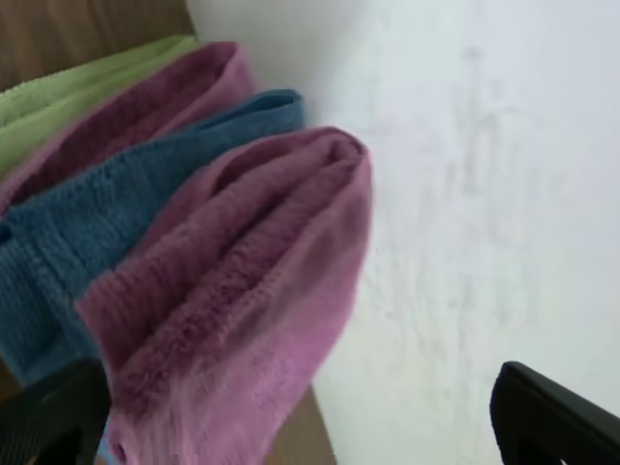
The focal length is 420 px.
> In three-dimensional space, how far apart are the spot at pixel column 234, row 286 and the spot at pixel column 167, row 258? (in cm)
Around 2.2 cm.
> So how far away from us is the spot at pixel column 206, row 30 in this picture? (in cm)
Roughly 25.7 cm from the viewpoint.
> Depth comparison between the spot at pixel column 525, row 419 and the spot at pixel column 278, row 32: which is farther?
The spot at pixel column 278, row 32 lies farther out.
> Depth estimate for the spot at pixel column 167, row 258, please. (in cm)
Roughly 12.4 cm from the viewpoint.
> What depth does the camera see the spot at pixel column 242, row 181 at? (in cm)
About 14.8 cm.
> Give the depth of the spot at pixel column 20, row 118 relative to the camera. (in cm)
Looks like 16.7 cm.
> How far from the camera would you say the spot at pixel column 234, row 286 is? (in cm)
Around 12.8 cm.
